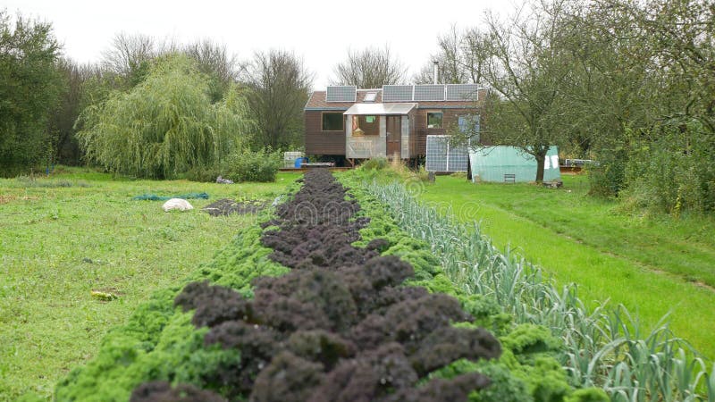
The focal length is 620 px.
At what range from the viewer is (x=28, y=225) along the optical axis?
415 inches

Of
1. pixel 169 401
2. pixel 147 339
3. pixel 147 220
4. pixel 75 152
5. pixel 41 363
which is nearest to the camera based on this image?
pixel 169 401

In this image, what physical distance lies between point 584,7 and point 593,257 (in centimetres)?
689

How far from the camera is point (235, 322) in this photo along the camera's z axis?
2.04m

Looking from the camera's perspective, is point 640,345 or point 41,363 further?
point 41,363

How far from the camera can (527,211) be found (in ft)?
44.0

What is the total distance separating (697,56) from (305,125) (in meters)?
27.9

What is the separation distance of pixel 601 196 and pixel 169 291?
14043 millimetres

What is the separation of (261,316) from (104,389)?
0.53 meters

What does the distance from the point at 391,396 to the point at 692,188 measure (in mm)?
9776

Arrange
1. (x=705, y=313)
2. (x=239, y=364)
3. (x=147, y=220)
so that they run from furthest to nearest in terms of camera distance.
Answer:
(x=147, y=220) > (x=705, y=313) > (x=239, y=364)

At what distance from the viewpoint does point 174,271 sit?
7051mm

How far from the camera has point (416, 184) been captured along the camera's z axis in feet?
62.0

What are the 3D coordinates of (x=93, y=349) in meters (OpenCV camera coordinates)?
(-1.86, 1.05, 4.38)

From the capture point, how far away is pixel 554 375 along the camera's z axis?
223cm

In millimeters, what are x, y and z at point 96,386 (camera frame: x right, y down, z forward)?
(-867, 615, 2064)

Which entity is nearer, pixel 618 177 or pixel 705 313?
pixel 705 313

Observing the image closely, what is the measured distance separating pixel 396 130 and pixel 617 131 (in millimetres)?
17895

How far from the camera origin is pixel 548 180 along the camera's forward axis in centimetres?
2273

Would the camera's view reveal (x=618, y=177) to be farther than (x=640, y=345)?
Yes

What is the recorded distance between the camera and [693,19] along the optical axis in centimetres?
737

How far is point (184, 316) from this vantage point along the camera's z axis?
7.99 feet

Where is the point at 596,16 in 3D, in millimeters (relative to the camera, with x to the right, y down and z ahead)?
(3758, -2901, 9781)
